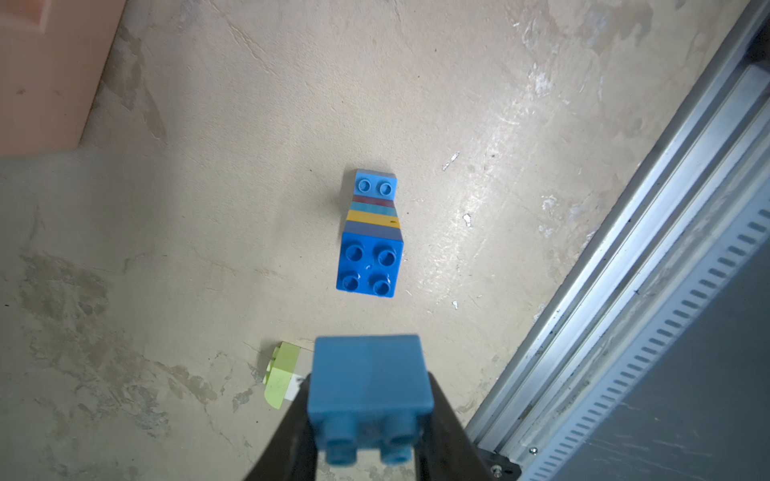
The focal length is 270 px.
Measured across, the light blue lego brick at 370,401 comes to three centimetres.
